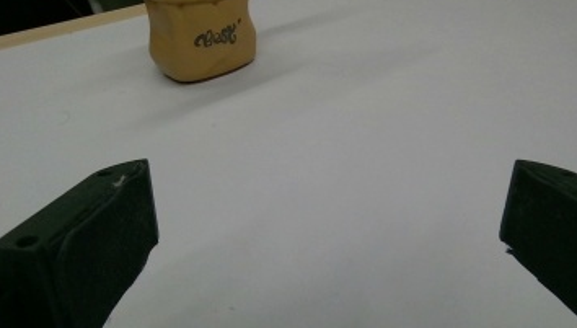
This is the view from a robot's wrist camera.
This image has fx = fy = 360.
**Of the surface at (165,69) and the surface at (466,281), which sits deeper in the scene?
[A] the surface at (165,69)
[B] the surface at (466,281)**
[A]

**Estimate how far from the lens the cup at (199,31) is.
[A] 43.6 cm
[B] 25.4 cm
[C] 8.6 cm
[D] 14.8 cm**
[B]

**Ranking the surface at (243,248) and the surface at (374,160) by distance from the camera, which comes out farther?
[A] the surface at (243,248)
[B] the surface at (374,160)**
[B]

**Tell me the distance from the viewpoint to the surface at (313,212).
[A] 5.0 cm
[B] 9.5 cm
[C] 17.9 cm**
[C]

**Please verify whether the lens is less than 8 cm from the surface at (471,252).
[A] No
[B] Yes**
[A]

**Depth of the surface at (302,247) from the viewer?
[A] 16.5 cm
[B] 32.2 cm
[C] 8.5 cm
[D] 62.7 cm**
[A]

